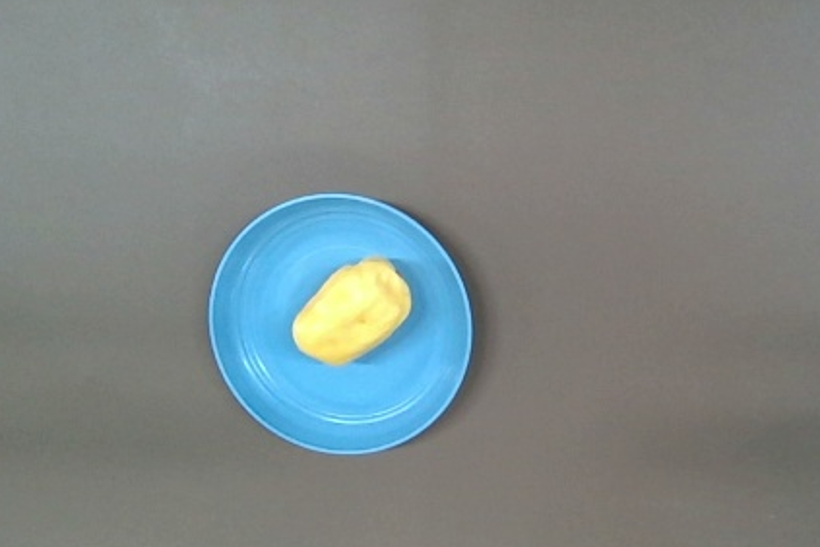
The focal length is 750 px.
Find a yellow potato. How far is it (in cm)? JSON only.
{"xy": [361, 303], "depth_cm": 52.3}
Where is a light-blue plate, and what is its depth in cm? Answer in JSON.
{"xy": [367, 406], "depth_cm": 58.6}
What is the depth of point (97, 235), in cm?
58.1
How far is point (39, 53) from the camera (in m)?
0.557
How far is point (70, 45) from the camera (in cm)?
55.5
